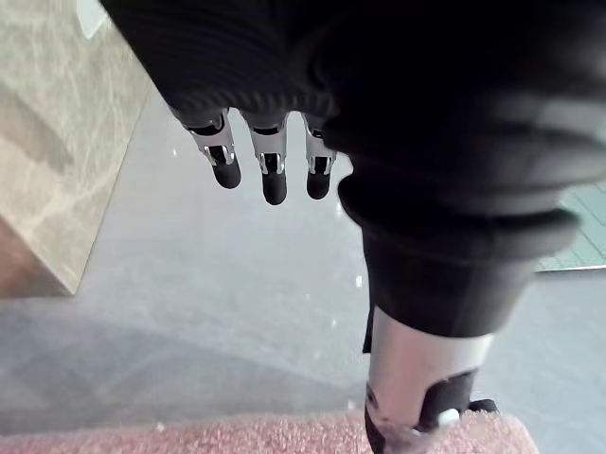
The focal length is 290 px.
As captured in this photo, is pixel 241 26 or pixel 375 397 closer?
pixel 241 26

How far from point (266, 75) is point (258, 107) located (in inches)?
0.62

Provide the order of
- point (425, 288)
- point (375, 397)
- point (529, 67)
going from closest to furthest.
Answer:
point (529, 67), point (425, 288), point (375, 397)

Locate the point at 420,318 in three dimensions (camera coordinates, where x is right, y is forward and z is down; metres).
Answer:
(0.025, 0.065, 0.018)

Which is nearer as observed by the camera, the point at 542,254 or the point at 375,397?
the point at 542,254

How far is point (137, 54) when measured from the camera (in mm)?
72

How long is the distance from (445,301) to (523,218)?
0.070ft

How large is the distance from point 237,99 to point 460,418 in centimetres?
18.7

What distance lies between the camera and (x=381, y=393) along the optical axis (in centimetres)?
8.2

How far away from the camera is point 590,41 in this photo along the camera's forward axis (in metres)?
0.034

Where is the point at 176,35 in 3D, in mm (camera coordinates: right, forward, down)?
(-29, 62, -43)

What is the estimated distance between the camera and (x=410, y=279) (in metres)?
0.061

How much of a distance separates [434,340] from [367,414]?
0.041m

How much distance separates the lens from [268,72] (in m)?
0.066

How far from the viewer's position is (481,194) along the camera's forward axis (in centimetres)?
4.9

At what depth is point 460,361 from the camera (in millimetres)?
68

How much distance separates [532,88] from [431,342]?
53mm

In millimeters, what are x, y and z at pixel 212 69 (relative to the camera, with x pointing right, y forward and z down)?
(-23, 69, -40)

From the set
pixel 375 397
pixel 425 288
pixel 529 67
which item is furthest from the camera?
pixel 375 397

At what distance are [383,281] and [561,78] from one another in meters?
0.047

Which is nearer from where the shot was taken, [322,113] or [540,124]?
[540,124]

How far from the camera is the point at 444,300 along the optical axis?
60 millimetres

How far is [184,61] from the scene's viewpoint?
6.8cm
